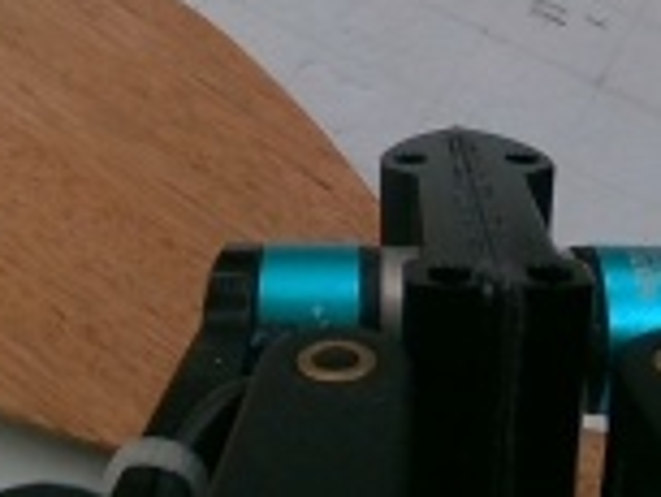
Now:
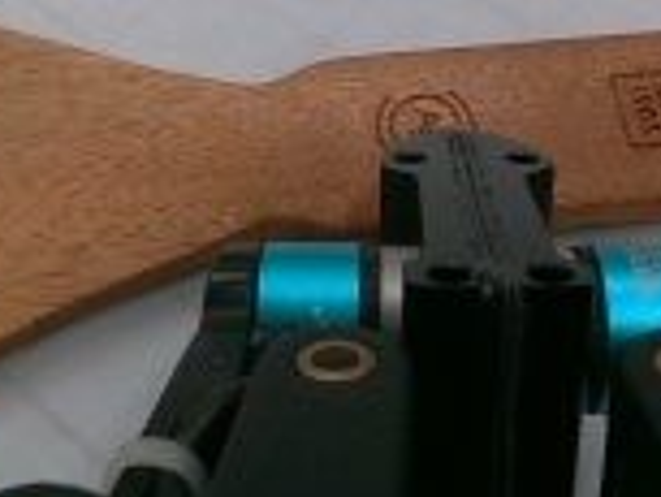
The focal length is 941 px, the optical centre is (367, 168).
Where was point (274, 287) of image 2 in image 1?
on the gripper
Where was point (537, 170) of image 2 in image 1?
on the gripper
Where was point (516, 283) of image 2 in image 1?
on the gripper
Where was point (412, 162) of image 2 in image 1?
on the gripper
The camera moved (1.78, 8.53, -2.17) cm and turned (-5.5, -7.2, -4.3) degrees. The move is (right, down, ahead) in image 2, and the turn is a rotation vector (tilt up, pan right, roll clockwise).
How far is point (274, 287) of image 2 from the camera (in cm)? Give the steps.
In image 1: it moves with the camera, so can't triangulate
Depth ≈ 7.5 cm
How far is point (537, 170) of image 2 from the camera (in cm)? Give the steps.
In image 1: it moves with the camera, so can't triangulate
Depth ≈ 9.2 cm
